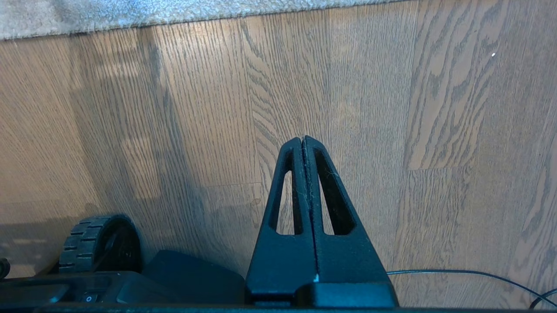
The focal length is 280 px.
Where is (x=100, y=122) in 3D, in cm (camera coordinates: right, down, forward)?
(-29.5, -6.1, 45.8)

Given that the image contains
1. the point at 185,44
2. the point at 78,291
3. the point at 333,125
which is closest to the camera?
the point at 78,291

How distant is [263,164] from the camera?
0.49 metres

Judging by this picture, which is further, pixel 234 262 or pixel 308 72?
pixel 234 262

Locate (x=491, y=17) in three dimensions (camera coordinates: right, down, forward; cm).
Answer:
(30.0, -20.1, 39.2)

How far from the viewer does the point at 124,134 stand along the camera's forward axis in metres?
0.47

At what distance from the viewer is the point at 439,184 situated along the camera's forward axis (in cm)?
49.4

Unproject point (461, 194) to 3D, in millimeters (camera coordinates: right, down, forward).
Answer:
(329, 63, 504)

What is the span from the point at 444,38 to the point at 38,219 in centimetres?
77.4

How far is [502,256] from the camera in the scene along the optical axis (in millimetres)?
569

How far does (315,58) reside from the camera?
1.358 ft

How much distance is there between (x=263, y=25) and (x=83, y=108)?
318 mm

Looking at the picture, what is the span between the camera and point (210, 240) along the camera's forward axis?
0.55 metres

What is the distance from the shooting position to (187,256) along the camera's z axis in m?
0.54

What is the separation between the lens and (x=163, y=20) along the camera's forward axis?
0.39m

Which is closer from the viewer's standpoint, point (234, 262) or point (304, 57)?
point (304, 57)

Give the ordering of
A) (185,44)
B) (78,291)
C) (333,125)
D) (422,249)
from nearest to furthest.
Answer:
(78,291) → (185,44) → (333,125) → (422,249)

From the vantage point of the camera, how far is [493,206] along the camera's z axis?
0.52 metres

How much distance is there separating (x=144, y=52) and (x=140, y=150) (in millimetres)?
162

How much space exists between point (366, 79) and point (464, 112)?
0.17m

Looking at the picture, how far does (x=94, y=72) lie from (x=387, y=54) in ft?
1.45

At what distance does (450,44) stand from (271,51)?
262 mm
